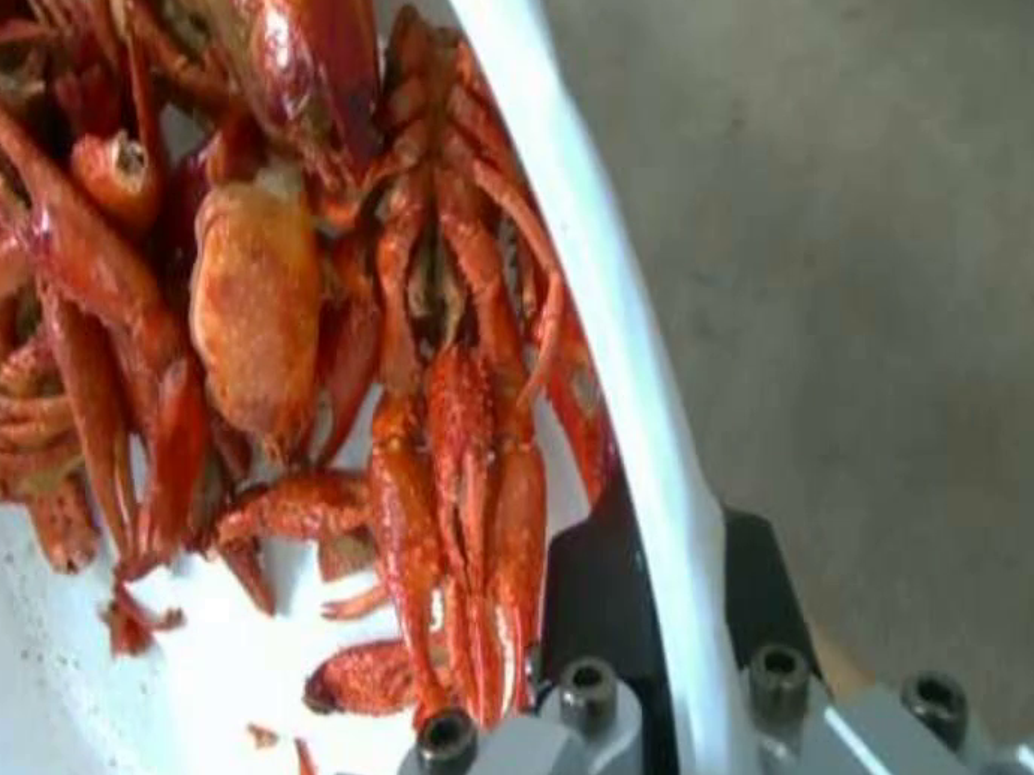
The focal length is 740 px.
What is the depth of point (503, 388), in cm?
14.0
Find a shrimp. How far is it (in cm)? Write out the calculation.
Pixel: (244, 280)
Endpoints: (190, 308), (319, 319)
Apparent span = sqrt((319 - 190)**2 + (319 - 308)**2) = 129 px
True span ~ 2.2 cm
Distance = focal length * true span / apparent span = 740 * 2.2 / 129 = 12.6 cm
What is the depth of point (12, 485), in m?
0.163
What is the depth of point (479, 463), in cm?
13.7
